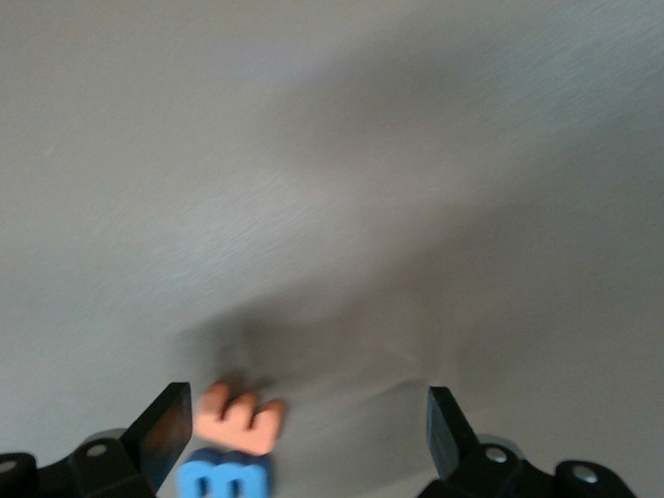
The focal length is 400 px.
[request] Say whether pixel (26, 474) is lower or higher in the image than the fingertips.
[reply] lower
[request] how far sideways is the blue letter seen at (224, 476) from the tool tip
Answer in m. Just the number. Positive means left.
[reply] 0.035
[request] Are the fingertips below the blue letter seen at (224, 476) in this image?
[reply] no
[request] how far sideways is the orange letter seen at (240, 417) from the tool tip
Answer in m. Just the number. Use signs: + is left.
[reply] 0.027
